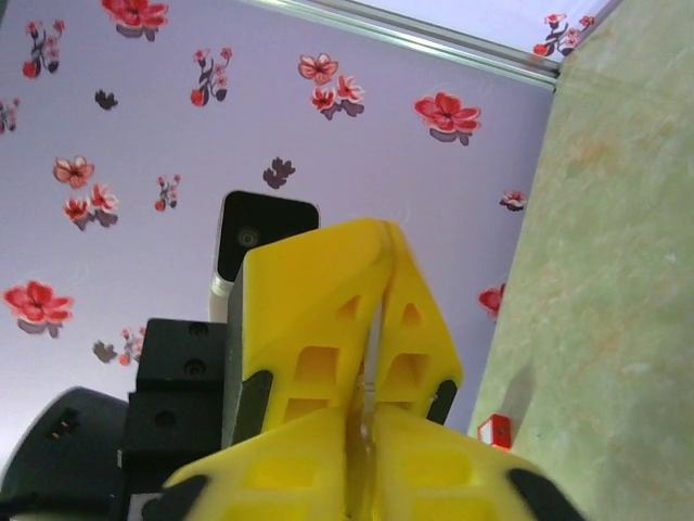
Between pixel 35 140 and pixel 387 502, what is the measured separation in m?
0.88

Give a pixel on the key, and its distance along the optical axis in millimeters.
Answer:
(371, 380), 88 millimeters

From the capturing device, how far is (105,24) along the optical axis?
727 millimetres

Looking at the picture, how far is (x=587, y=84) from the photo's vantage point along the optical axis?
1.790 ft

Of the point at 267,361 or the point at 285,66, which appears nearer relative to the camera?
the point at 267,361

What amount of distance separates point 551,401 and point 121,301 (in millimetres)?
652

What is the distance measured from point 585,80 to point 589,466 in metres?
0.47

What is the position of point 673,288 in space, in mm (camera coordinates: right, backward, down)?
(238, -306, 20)

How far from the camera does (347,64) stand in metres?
0.74

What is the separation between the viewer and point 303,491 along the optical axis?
60mm

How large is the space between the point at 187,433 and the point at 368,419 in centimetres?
6.4

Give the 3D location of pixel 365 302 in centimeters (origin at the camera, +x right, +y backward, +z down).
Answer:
(0.3, -8.2, 0.8)

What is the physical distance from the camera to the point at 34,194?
0.71m

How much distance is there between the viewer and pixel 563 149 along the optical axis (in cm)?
56.0

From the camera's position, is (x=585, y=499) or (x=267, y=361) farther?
(x=585, y=499)

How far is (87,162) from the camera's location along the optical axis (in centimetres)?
71.4

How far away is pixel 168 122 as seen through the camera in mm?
723

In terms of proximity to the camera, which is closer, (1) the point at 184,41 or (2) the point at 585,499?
(2) the point at 585,499
